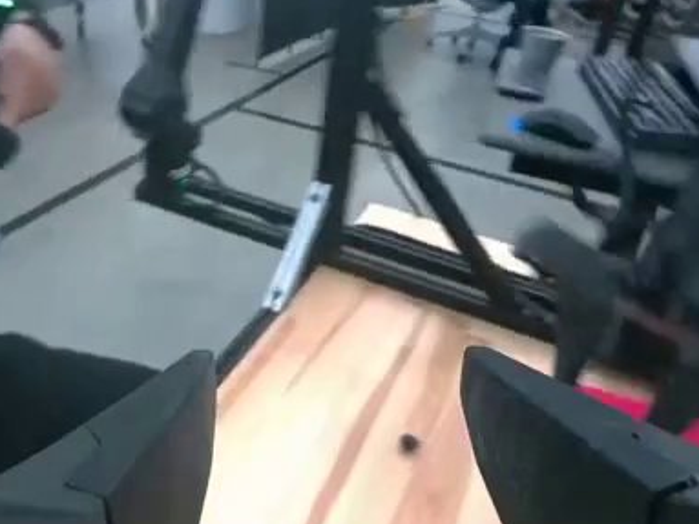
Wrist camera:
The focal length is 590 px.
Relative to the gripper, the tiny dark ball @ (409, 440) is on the right.
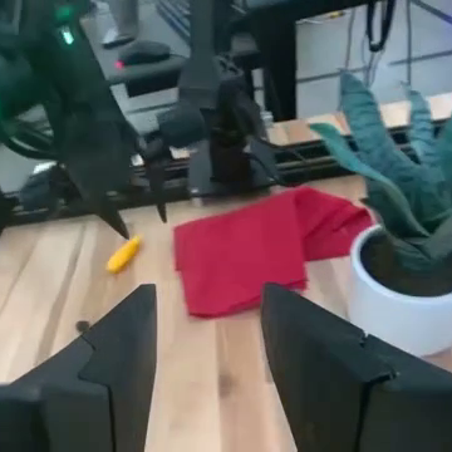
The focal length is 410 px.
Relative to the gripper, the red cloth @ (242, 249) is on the right.
